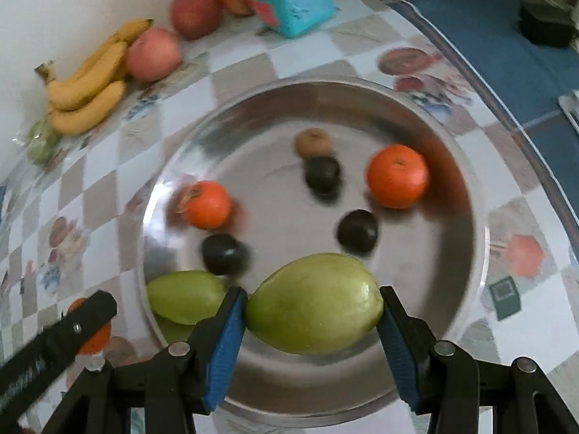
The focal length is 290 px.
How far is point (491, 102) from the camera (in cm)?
20.0
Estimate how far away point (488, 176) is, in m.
0.181
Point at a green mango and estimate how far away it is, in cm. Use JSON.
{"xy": [321, 302], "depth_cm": 9.9}
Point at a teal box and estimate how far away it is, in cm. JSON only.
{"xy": [297, 1], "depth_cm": 23.5}
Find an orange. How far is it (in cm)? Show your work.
Location: (398, 171)
Edges: (385, 147), (410, 206)
Size in the image = √((410 − 385)² + (206 − 147)²) = 64 px
Physical size ≈ 3.9 cm
Depth = focal length × physical size ÷ size in the image = 290 × 3.9 ÷ 64 = 17.7 cm
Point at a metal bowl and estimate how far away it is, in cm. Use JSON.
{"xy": [429, 252], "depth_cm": 17.3}
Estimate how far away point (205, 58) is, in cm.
30.3
